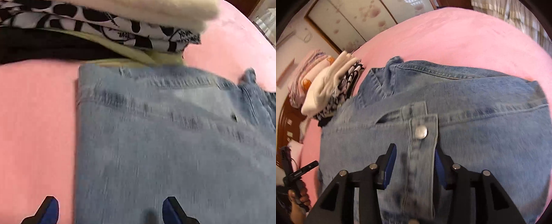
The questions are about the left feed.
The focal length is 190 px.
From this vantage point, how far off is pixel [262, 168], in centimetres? Roughly 20.9 centimetres
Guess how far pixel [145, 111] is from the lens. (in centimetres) Roughly 18.1 centimetres
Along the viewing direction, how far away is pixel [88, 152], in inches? Roughly 5.5 inches
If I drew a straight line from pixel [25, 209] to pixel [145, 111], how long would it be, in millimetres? Roughly 137 millimetres
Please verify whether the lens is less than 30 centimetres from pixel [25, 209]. Yes
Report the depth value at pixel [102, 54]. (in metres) Roughly 0.222 metres
